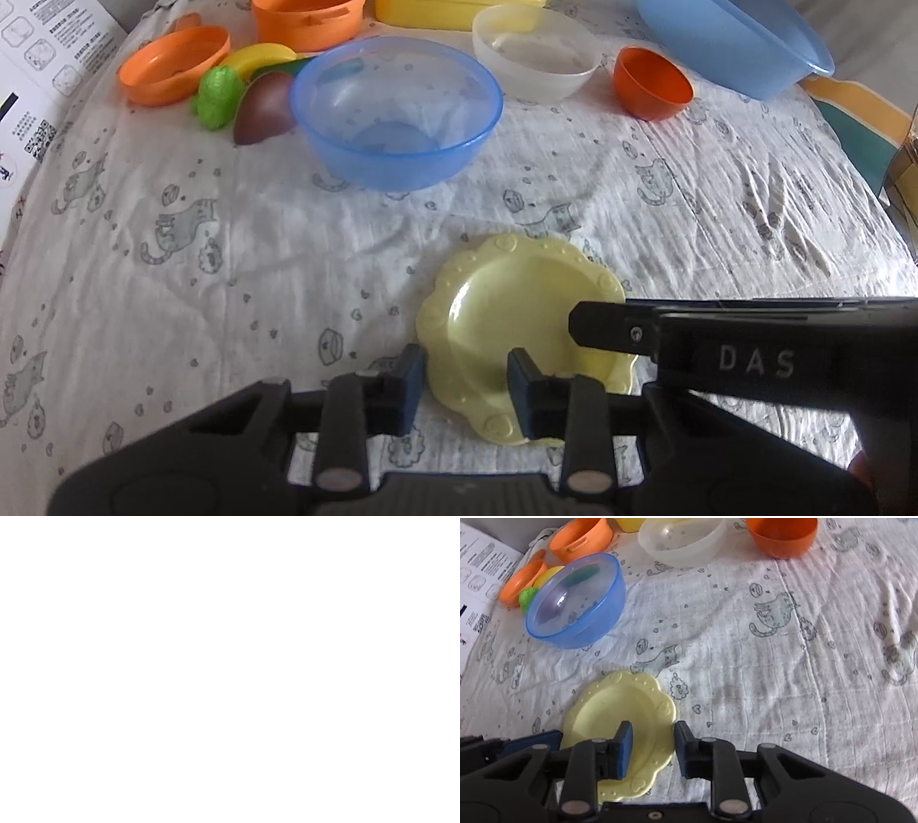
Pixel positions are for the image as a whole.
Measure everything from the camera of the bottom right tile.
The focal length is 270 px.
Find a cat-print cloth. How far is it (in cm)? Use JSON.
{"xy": [806, 660], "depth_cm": 16.1}
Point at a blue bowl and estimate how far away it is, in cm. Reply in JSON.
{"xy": [576, 603], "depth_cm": 28.7}
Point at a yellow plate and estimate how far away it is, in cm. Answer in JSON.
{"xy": [614, 711], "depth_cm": 17.4}
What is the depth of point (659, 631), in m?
0.223
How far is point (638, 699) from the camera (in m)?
0.171
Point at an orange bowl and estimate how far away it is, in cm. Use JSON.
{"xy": [782, 528], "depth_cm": 21.2}
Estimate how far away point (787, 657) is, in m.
0.167
